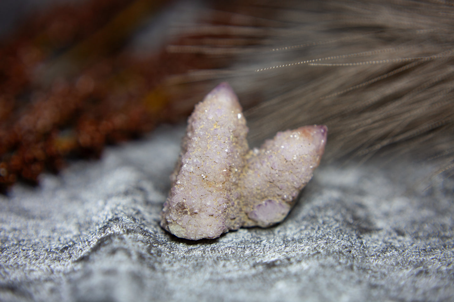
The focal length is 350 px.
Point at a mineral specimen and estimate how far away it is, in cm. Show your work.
Location: (235, 171)
Edges: (162, 212), (325, 126)
Apparent size = √((325 − 162)² + (212 − 126)²) = 184 px
Real size ≈ 4.1 cm
Depth = focal length × real size / apparent size = 350 × 4.1 / 184 = 7.8 cm
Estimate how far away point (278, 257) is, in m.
0.073
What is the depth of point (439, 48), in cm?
9.0
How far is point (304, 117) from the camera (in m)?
0.101
